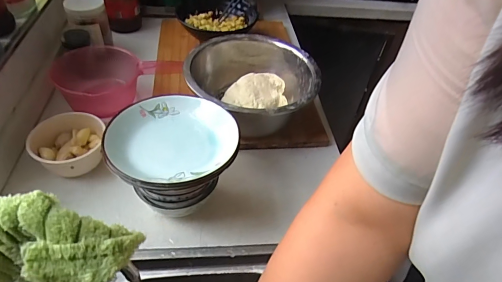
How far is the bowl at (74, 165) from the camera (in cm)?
56.0
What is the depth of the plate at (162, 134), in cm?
46.2
